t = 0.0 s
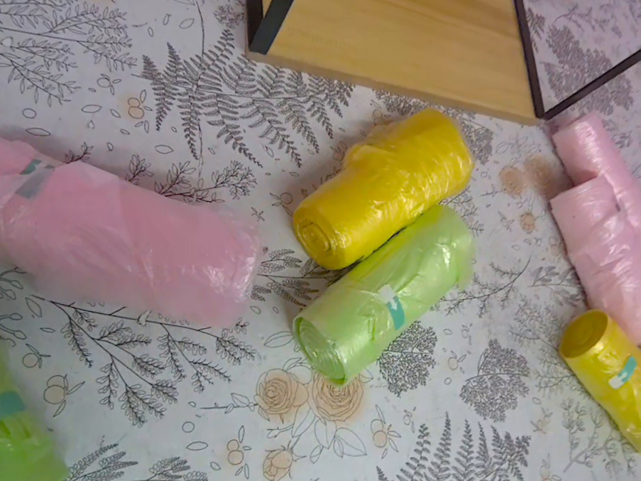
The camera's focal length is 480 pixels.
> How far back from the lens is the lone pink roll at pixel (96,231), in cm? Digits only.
23.2
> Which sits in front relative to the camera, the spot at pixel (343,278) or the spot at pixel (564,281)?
spot at pixel (343,278)
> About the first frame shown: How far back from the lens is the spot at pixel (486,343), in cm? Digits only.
36.5
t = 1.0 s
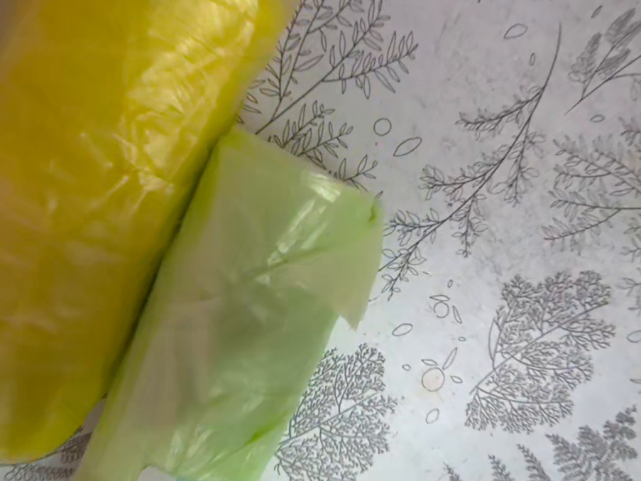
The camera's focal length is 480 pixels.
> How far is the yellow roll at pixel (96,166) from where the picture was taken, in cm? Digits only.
12.3
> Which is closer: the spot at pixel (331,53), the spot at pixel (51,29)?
spot at pixel (51,29)
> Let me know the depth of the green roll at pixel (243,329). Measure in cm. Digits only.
12.8
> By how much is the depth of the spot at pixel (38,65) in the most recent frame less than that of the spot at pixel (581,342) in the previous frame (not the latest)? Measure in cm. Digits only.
25.3
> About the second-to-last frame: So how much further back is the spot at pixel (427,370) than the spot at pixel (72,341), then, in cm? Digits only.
7.4
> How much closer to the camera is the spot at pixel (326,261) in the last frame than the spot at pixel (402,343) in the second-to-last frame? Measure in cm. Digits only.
20.4
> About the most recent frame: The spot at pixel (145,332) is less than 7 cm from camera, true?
no
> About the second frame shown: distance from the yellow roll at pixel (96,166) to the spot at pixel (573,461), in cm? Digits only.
19.7
